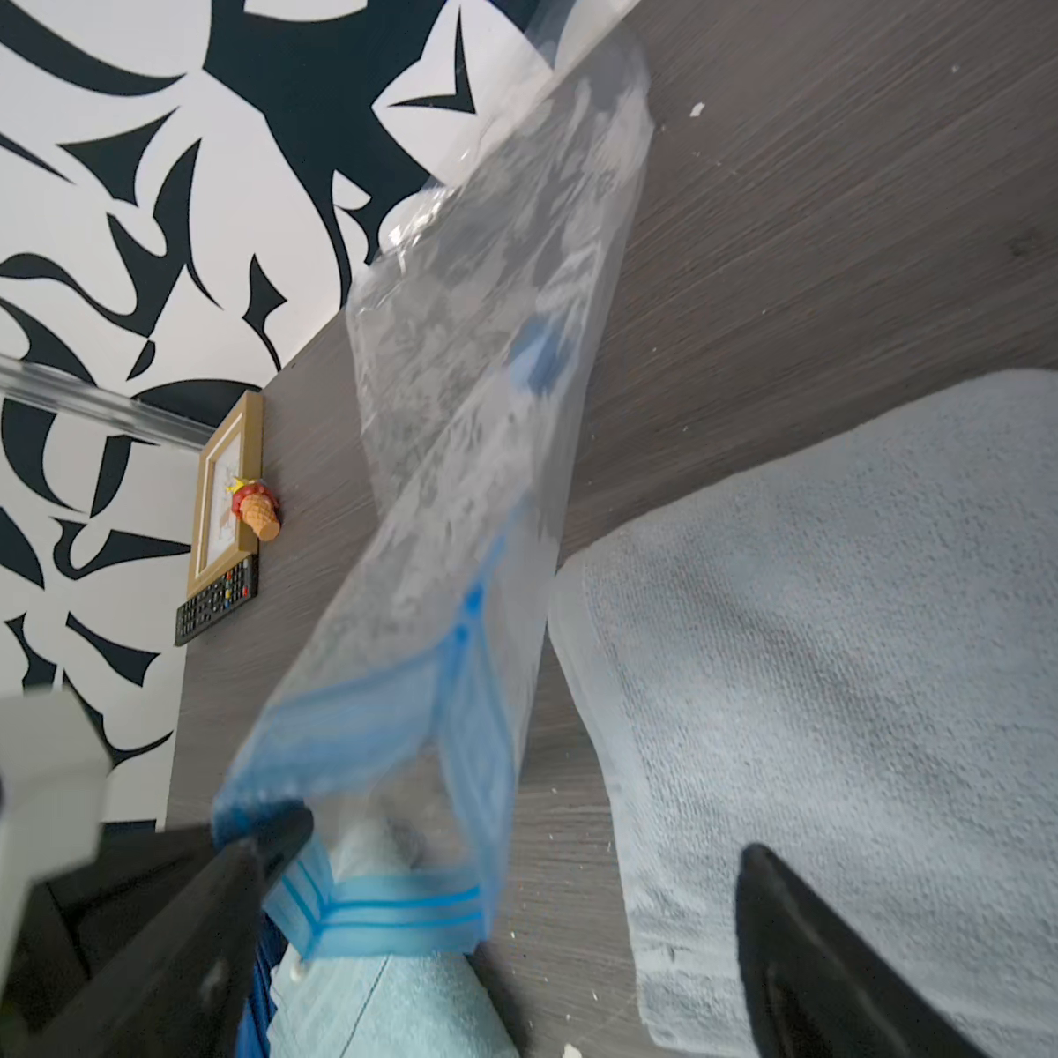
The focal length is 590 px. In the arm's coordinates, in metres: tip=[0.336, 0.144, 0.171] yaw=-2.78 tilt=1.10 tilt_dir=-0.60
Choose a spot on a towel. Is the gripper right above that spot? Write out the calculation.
Towel: pixel (903, 663)
Where the gripper would land: (842, 826)
Offset right in the image: about 0.026 m
Offset up in the image: about 0.043 m
Image right, in the arm's axes = (cos(yaw), sin(yaw)) = (cos(-2.78), sin(-2.78)) = (-0.935, -0.354)
Image up, in the arm's axes = (-sin(yaw), cos(yaw)) = (0.354, -0.935)
Move = offset right * image right + offset up * image up = 0.026 * (-0.935, -0.354) + 0.043 * (0.354, -0.935) = (-0.009, -0.049) m
New position = tip + move = (0.336, 0.144) + (-0.009, -0.049) = (0.327, 0.095) m
Length of the move = sqrt((-0.009)^2 + (-0.049)^2) = 0.050 m
Lined up (within 0.02 m)? 0.050 >= 0.02, so no
